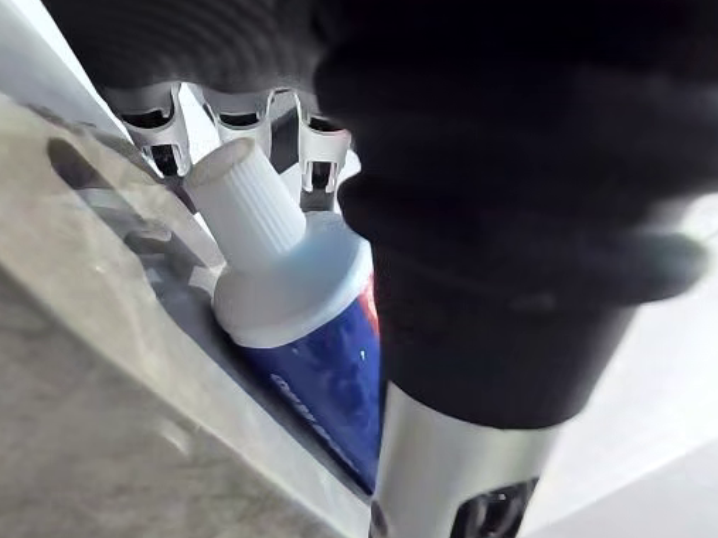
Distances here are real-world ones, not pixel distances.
Please compute the straight-line distance between pixel column 333, row 535 and pixel column 29, row 146.
=> Somewhere around 5.6 inches.
what depth is pixel column 333, row 535 at
=> 5.6 inches from the camera.
Length of the straight line joining pixel column 70, row 21 and pixel column 227, row 64?
=> 1.0 inches
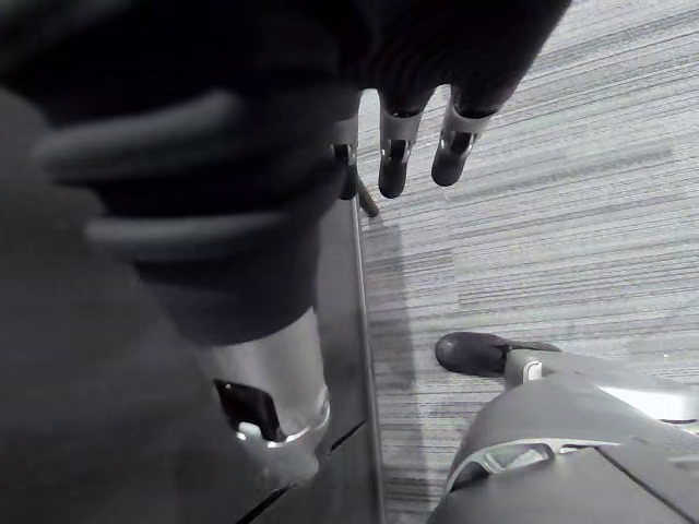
Please compute the straight-line distance between pixel column 636, row 388 and the floor at column 568, row 218.
=> Somewhere around 16.5 inches.
what depth is pixel column 636, row 388 at
=> 8.8 inches from the camera.
Length of the straight line joining pixel column 568, row 411 and pixel column 215, row 105?
=> 6.5 inches
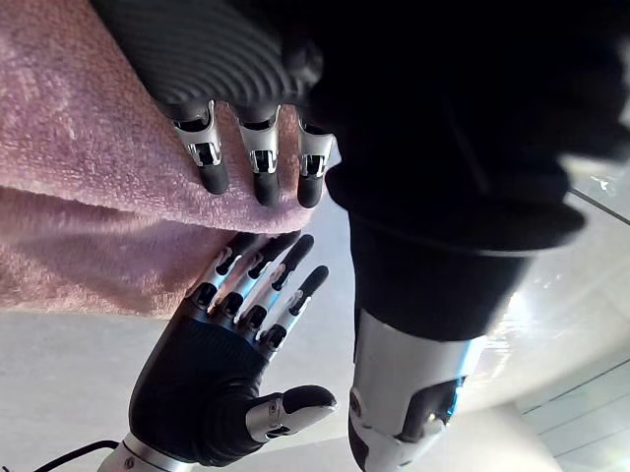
Please compute the straight-line distance between pixel column 262, row 201 and the towel at column 89, row 198.
=> Somewhere around 3.3 inches.
what depth is pixel column 206, row 83 at
=> 2.8 inches from the camera.
Length of the straight line joining pixel column 367, row 274 and pixel column 430, row 351?
=> 1.1 inches
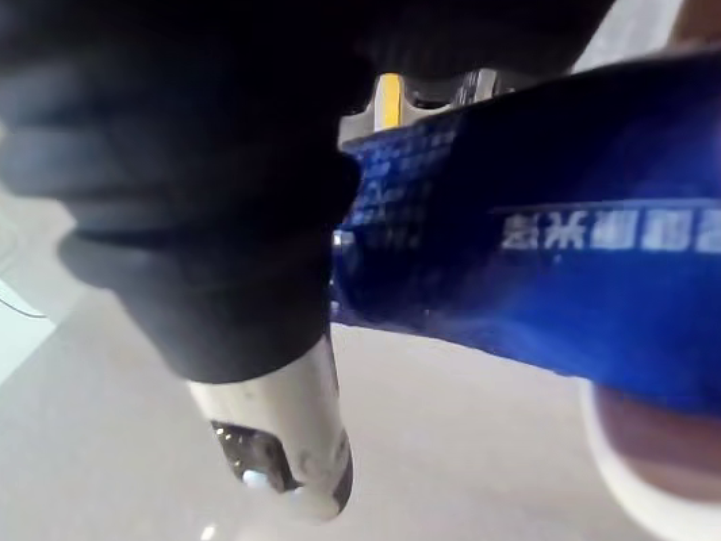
Please compute the straight-line distance between the white round cup at column 689, row 503 and pixel column 513, row 311.
=> Somewhere around 1.4 inches.
what depth is the white round cup at column 689, row 503 at
=> 2.0 inches from the camera.
Length of the straight line joining pixel column 314, row 254 and pixel column 71, row 484?
=> 32.3 inches
